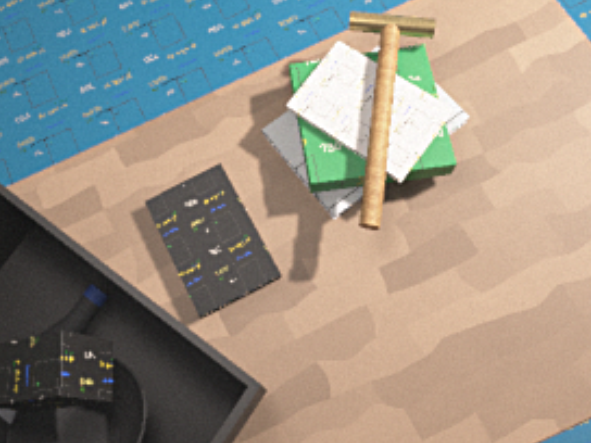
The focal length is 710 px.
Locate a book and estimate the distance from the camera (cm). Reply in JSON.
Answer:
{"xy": [211, 239], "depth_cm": 96.8}

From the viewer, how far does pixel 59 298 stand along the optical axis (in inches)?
37.99

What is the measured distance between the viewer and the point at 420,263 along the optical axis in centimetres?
98.6

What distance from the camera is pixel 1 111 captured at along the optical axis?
6.061 feet

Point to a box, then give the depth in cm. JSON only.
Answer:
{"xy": [48, 372], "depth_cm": 75.6}

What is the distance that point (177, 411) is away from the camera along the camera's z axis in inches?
36.74

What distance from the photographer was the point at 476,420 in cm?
94.2

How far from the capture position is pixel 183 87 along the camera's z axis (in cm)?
186.6

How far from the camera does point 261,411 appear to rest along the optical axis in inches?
36.95

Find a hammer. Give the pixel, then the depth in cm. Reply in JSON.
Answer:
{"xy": [383, 100], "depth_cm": 93.7}

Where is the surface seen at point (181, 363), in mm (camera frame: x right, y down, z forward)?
(-151, 182, 947)

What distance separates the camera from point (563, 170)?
101.9cm
